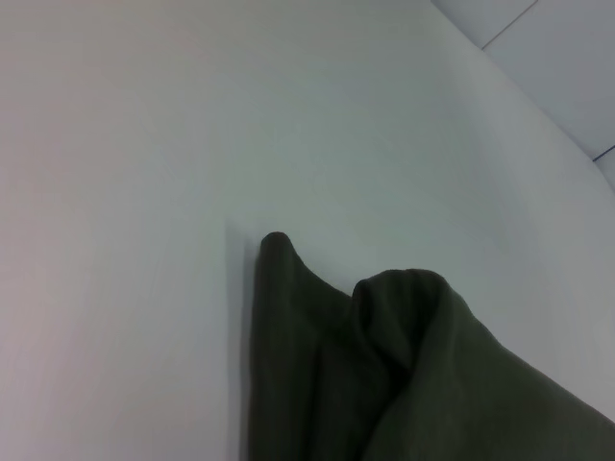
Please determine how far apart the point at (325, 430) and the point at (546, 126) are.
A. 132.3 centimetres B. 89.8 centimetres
B.
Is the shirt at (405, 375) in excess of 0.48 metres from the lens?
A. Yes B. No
B.
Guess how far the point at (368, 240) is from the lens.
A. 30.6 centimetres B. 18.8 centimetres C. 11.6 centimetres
A.
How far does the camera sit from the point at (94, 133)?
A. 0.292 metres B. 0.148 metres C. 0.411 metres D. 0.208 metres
D.
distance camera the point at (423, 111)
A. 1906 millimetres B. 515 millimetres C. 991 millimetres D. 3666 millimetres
B.
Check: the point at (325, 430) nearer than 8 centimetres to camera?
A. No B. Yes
A.
